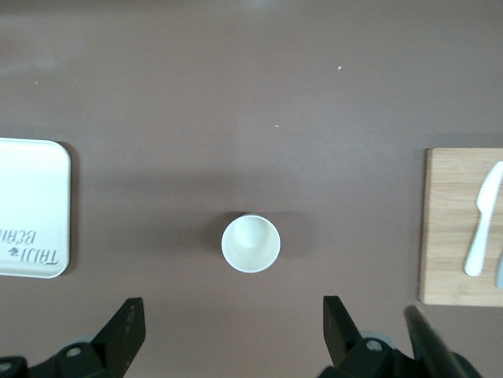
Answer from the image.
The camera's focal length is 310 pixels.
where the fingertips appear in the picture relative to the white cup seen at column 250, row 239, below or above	below
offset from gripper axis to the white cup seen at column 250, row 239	right: 9 millimeters, then down: 54 millimeters
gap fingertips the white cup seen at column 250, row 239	314 millimeters
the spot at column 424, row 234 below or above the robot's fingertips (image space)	above
